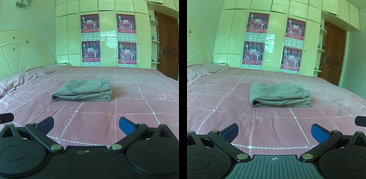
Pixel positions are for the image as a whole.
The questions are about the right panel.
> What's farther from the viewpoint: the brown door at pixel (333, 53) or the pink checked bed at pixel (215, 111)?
the brown door
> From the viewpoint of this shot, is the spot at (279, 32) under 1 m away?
no
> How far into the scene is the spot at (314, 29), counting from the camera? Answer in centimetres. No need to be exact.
202 cm
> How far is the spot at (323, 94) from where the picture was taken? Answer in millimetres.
786 mm
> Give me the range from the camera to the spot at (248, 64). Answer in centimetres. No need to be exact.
207 cm
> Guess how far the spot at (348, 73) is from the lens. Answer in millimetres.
2699 mm
